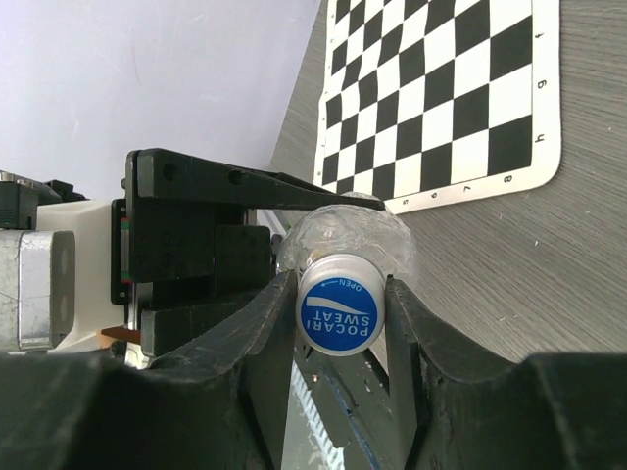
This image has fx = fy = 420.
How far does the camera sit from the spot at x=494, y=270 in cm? ~28.7 centimetres
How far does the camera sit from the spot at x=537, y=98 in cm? ~27.1 centimetres
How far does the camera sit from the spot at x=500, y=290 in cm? ~28.0 centimetres
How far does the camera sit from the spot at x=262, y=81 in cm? ~72.1 centimetres
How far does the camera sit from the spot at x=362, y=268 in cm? ~13.5 centimetres
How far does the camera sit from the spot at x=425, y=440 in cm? ~6.9 centimetres
